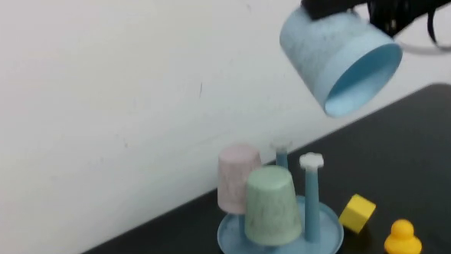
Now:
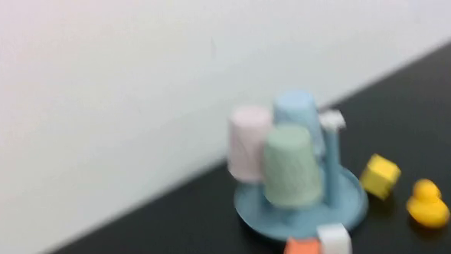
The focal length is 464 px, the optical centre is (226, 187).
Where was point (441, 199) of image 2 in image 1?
[416, 236]
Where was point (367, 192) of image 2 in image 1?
[345, 228]
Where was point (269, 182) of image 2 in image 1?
[252, 217]
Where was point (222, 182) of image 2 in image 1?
[206, 215]
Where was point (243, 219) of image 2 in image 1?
[224, 252]
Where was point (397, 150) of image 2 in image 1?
[373, 188]
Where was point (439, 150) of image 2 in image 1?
[413, 189]
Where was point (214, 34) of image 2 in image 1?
[203, 75]
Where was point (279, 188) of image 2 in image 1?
[262, 223]
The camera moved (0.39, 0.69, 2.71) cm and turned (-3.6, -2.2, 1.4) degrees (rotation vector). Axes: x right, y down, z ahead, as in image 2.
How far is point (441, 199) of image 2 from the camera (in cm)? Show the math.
Match in image 1: (416, 236)
Lens distortion: small
Corrected for the turn = (416, 236) rotated by (3.6, 2.2, -1.4) degrees = (437, 202)
Parallax in x = 437 − 441 = -4 px, too small to triangulate
Depth ≈ 68.7 cm
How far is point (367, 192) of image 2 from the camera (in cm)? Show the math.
Match in image 1: (345, 228)
Lens distortion: small
Corrected for the turn = (345, 228) rotated by (3.6, 2.2, -1.4) degrees = (364, 196)
Parallax in y = 196 − 192 = 4 px, too small to triangulate
Depth ≈ 72.3 cm
